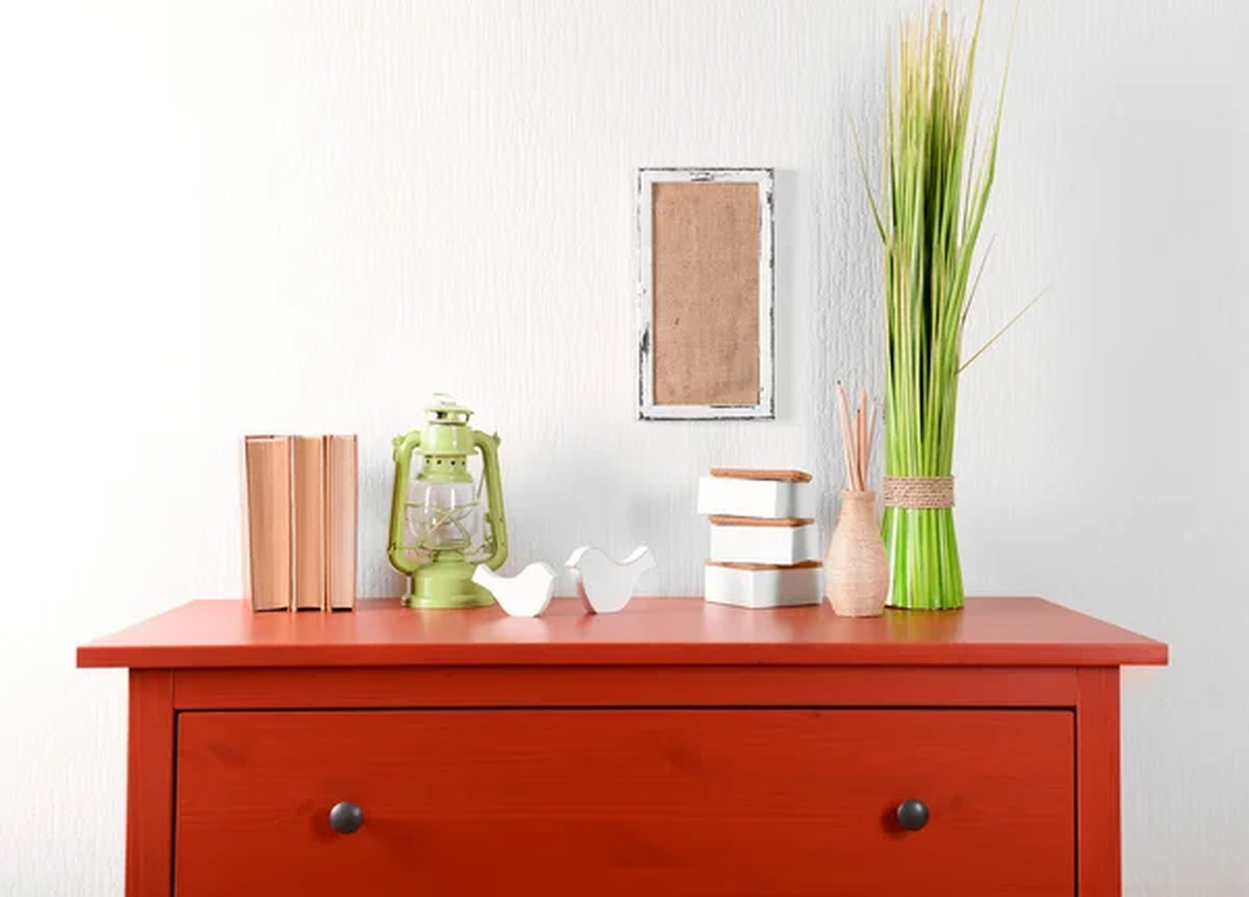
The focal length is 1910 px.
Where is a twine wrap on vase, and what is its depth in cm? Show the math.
Position in the image: (919, 492)
Edges: (883, 492), (952, 492)
Apparent span = 952 - 883 = 69 px
Physical span: about 8.0 cm
Distance from the camera = focal length * physical span / apparent span = 1910 * 8.0 / 69 = 221.4 cm
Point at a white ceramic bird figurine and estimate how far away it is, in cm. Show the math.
Position in the image: (608, 577)
Edges: (577, 583), (654, 567)
Apparent span = sqrt((654 - 577)^2 + (583 - 567)^2) = 79 px
Physical span: about 9.0 cm
Distance from the camera = focal length * physical span / apparent span = 1910 * 9.0 / 79 = 217.6 cm
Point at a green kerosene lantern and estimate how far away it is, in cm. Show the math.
Position in the image: (446, 510)
Edges: (446, 606), (448, 396)
Apparent span = sqrt((448 - 446)^2 + (606 - 396)^2) = 210 px
Physical span: about 24.9 cm
Distance from the camera = focal length * physical span / apparent span = 1910 * 24.9 / 210 = 226.5 cm
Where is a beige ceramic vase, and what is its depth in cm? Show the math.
Position in the image: (856, 558)
Edges: (856, 614), (858, 492)
Apparent span = sqrt((858 - 856)^2 + (614 - 492)^2) = 122 px
Physical span: about 13.7 cm
Distance from the camera = focal length * physical span / apparent span = 1910 * 13.7 / 122 = 214.5 cm
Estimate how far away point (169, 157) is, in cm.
237.9
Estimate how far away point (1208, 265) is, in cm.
239.3
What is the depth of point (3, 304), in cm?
236.9
